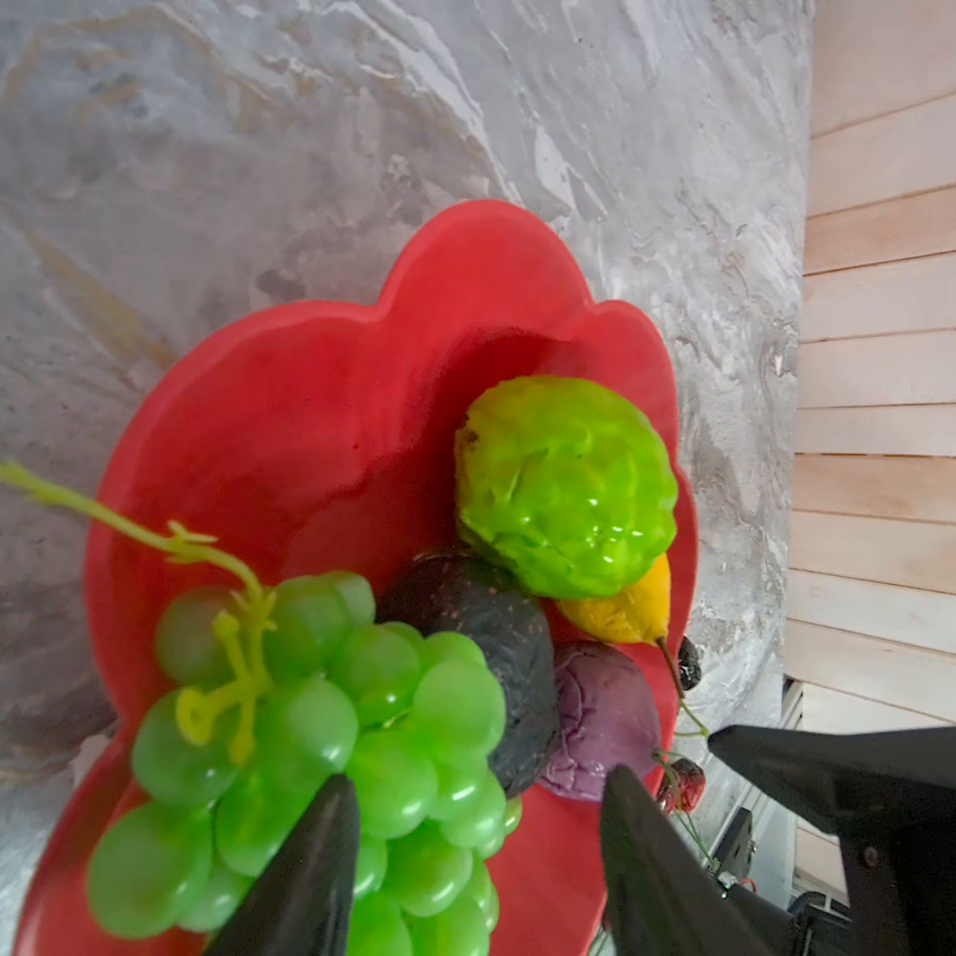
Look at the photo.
- After swapping the yellow fruit located at <624, 619> with the dark oval avocado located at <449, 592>, is the yellow fruit located at <624, 619> on the right or left side of the dark oval avocado, as seen by the camera?
= left
- With only rightward moves allowed in the camera's view, which of the yellow fruit located at <624, 619> or the dark oval avocado should be moved to close the gap between them?
= the dark oval avocado
